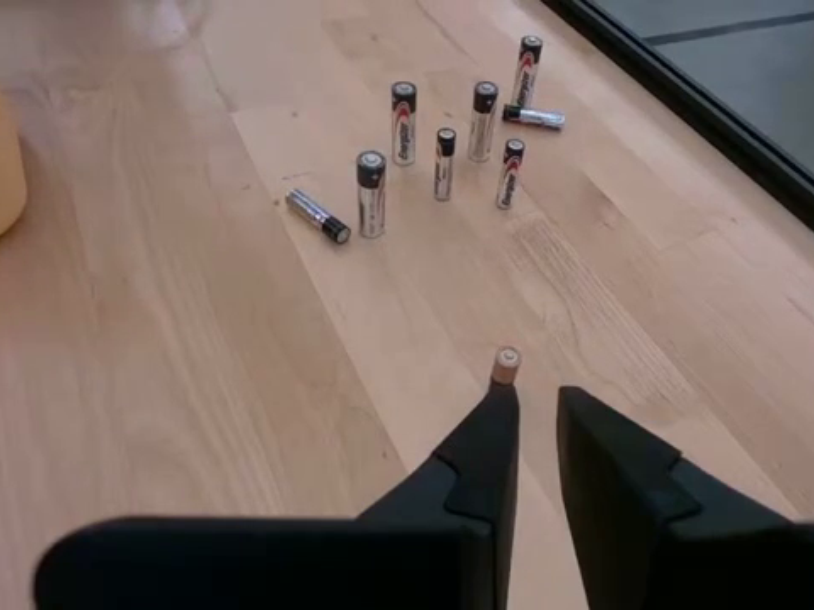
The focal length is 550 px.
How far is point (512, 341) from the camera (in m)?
0.270
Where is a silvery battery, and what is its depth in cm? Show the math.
Pixel: (529, 51)
Edge pixels: (519, 106), (533, 36)
Size in pixels = sqrt((533 - 519)^2 + (106 - 36)^2) = 71 px
Actual size ≈ 4.5 cm
Distance = focal length * actual size / size in pixels = 550 * 4.5 / 71 = 34.9 cm
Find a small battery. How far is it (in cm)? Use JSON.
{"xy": [372, 161], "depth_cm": 26.5}
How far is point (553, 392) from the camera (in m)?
0.256
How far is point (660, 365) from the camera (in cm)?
27.3
